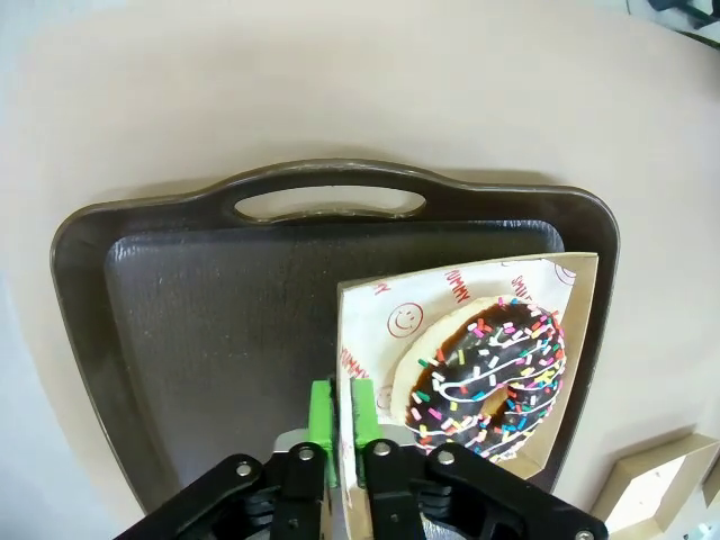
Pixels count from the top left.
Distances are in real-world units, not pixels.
**how far away is the spot at pixel [102, 26] from the spot at pixel [335, 214]
Answer in a sentence.**
A string stretched from the spot at pixel [335, 214] to the spot at pixel [102, 26] would measure 16.4 cm.

**how far away is the spot at pixel [639, 167] from the spot at pixel [162, 465]
Answer in a sentence.**
A string stretched from the spot at pixel [162, 465] to the spot at pixel [639, 167] would measure 36.7 cm.

**how far away is the spot at pixel [388, 316] from the spot at pixel [479, 28]
Answer in a sentence.**
A string stretched from the spot at pixel [479, 28] to the spot at pixel [388, 316] would measure 14.9 cm.

**camera to the spot at pixel [176, 70] distance pls
Answer in a sentence.**
The photo places the spot at pixel [176, 70] at a depth of 16.9 cm.

**Which of the spot at pixel [162, 465] and the spot at pixel [102, 26] is the camera farther from? Answer in a sentence.**
Depth comparison of the spot at pixel [162, 465] and the spot at pixel [102, 26]: the farther is the spot at pixel [162, 465].

**which of the spot at pixel [639, 167] and the spot at pixel [479, 28] does the camera see from farther away
Answer in a sentence.**
Looking at the spot at pixel [639, 167] and the spot at pixel [479, 28], the one further back is the spot at pixel [639, 167].

**The spot at pixel [388, 316] and the spot at pixel [335, 214]: how much farther off is the second one? Answer in a sentence.**
The range offset of the spot at pixel [335, 214] beyond the spot at pixel [388, 316] is 3.8 cm.

